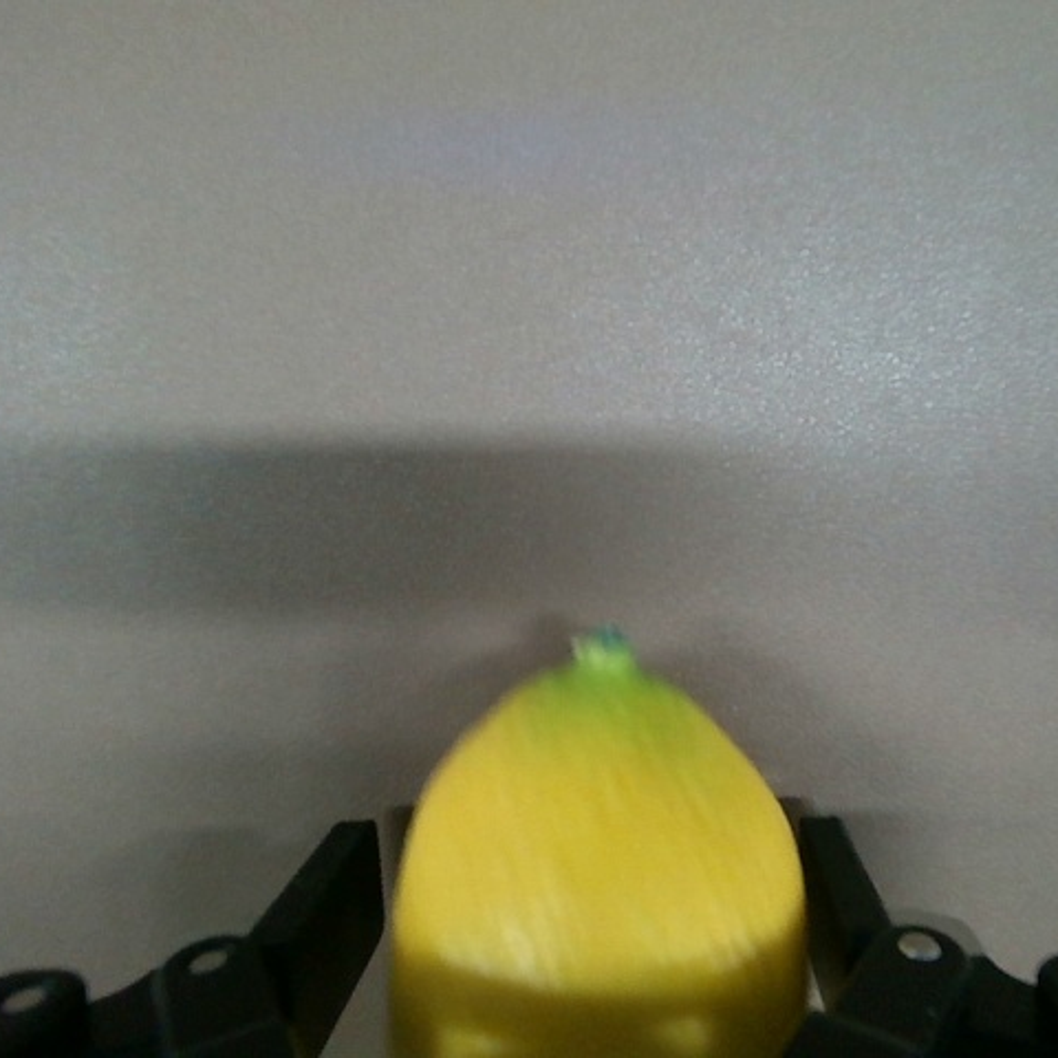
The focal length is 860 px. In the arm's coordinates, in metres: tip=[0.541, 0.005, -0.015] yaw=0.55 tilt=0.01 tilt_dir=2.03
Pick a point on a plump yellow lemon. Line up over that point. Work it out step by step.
Plump yellow lemon: pixel (600, 902)
Spot straight below the gripper: (590, 843)
Offset right in the image ~ 0.005 m
Offset up in the image ~ 0.017 m, ignoring height (the point only appears below the landing spot because of the viewpoint)
Image right, in the arm's axes = (cos(yaw), sin(yaw)) = (cos(0.55), sin(0.55)) = (0.853, 0.523)
Image up, in the arm's axes = (-sin(yaw), cos(yaw)) = (-0.523, 0.853)
Move = offset right * image right + offset up * image up = 0.005 * (0.853, 0.523) + 0.017 * (-0.523, 0.853) = (-0.005, 0.017) m
Goal = tip + move = (0.541, 0.005) + (-0.005, 0.017) = (0.536, 0.022) m
Distance to move = sqrt((-0.005)**2 + 0.017**2) = 0.018 m
Lined up already (within 0.02 m)? 0.018 < 0.02, so yes
